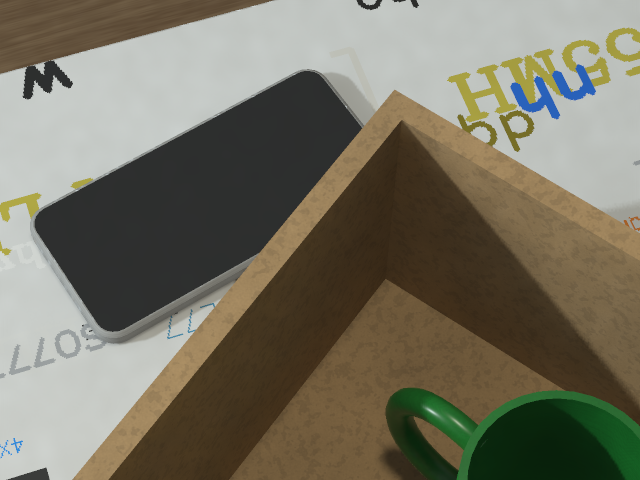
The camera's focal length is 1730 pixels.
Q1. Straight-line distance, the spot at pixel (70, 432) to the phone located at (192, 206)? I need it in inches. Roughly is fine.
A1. Approx. 4 inches.

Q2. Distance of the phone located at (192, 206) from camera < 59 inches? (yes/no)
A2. Yes.

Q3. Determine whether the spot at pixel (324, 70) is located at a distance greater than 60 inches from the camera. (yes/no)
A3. No.

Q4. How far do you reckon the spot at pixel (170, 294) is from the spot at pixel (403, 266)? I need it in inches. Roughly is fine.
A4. Approx. 4 inches.

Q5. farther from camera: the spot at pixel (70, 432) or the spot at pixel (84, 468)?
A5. The spot at pixel (70, 432).

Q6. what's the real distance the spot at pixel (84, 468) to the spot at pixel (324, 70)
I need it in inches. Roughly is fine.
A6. Approx. 11 inches.

